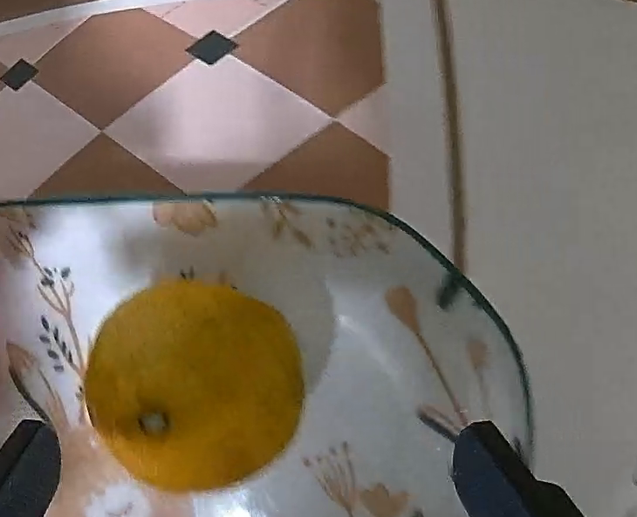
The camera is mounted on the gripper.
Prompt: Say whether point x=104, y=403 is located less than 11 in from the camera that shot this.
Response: yes

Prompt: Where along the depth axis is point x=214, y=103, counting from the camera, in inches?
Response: 7.1 in

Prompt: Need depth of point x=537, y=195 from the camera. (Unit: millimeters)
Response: 171 mm

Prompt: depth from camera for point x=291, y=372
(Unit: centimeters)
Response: 12.3 cm

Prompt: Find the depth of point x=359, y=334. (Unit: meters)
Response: 0.161 m

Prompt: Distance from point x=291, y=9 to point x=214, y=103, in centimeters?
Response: 4.6 cm

